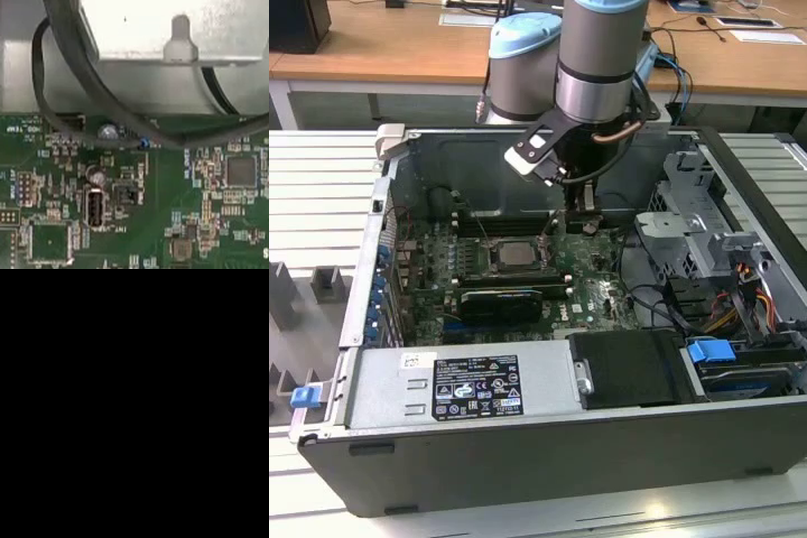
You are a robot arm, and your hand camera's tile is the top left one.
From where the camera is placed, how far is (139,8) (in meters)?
0.129

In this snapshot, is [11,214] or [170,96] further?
[170,96]

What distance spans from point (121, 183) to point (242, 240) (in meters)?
0.052

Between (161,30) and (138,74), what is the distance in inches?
3.79

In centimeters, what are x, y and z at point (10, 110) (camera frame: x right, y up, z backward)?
(-5.2, 1.0, -21.7)

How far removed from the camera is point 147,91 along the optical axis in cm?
22.6

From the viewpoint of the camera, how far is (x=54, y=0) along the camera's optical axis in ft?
0.447

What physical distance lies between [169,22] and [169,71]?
9.8 centimetres

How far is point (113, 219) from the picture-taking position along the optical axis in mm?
210

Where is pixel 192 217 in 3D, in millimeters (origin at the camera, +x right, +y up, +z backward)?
(21, -32, -215)

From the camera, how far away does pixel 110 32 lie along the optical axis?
0.128 meters

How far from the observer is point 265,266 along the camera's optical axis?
0.219 meters

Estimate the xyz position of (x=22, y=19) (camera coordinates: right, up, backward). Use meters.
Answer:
(-0.047, 0.048, -0.218)

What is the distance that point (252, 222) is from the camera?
0.219 m

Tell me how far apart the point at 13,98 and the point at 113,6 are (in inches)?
4.00

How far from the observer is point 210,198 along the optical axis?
8.52 inches

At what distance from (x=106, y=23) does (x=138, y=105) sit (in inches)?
3.89

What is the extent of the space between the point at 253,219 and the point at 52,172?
0.080 meters

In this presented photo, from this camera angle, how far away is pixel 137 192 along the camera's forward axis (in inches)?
8.32
